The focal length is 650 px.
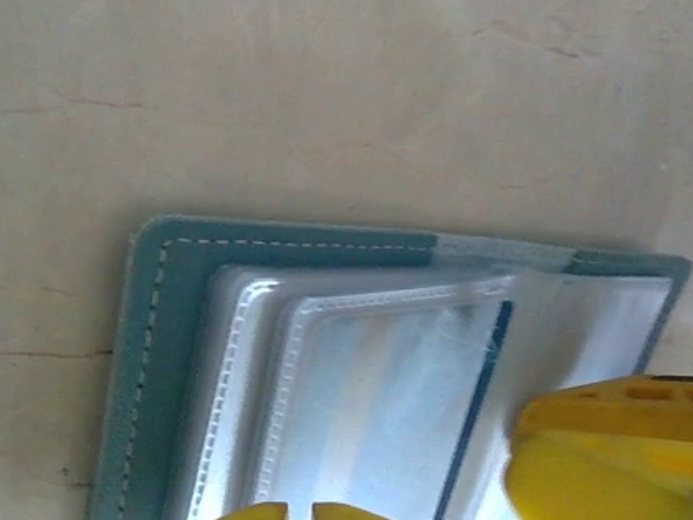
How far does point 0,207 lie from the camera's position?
0.075m

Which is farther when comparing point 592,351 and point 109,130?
point 592,351

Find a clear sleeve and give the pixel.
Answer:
(353, 391)

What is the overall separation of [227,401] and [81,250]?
0.104 feet

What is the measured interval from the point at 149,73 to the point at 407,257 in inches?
2.26

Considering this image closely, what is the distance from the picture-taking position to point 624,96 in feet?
0.494

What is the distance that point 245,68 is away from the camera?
8.9cm

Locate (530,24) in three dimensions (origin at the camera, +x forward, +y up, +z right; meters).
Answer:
(0.123, 0.043, 0.033)

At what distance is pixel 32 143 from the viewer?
0.075 metres

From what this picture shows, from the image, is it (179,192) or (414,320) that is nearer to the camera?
(179,192)

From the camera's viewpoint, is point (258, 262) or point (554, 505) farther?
point (554, 505)

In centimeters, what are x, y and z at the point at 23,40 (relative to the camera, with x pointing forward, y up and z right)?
(7.1, 2.4, -3.6)

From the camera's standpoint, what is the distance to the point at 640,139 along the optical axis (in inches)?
6.38

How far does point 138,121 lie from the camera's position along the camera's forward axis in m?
0.082

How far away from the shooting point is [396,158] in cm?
11.3

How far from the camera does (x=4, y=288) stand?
78mm

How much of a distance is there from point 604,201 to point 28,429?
0.445 ft
